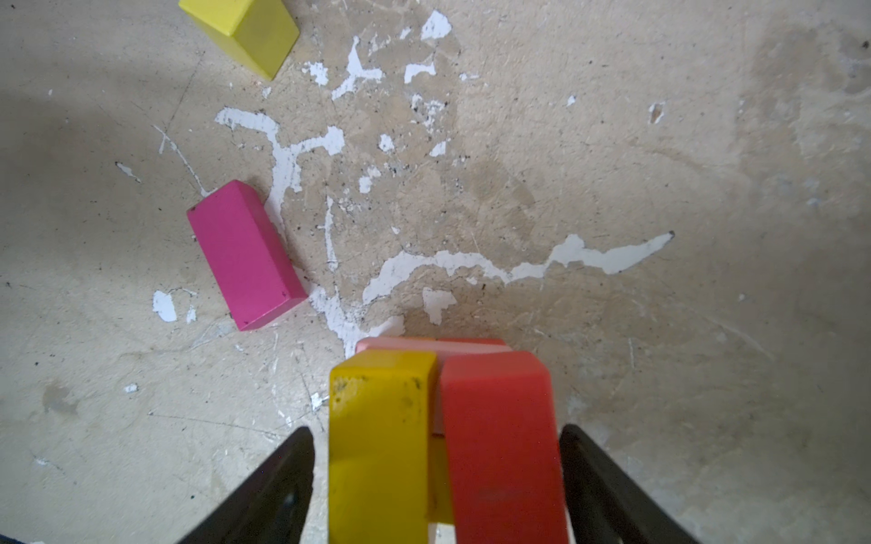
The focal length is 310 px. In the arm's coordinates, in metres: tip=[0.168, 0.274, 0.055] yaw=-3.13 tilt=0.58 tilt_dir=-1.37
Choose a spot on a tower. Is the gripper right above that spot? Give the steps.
Tower: pixel (495, 424)
Spot straight below the gripper: (431, 446)
Error right in the picture ≈ 0.018 m
Error up in the picture ≈ 0.012 m
Picture right, in the arm's axes = (cos(yaw), sin(yaw)) = (cos(-3.13), sin(-3.13)) = (-1.000, -0.012)
Picture up, in the arm's axes = (-sin(yaw), cos(yaw)) = (0.012, -1.000)
Move = error right * picture right + error up * picture up = 0.018 * (-1.000, -0.012) + 0.012 * (0.012, -1.000) = (-0.018, -0.012) m
New position = tip + move = (0.168, 0.274) + (-0.018, -0.012) = (0.150, 0.262) m
Length of the move = sqrt((-0.018)^2 + (-0.012)^2) = 0.022 m
Lined up (within 0.02 m)? 0.022 >= 0.02, so no
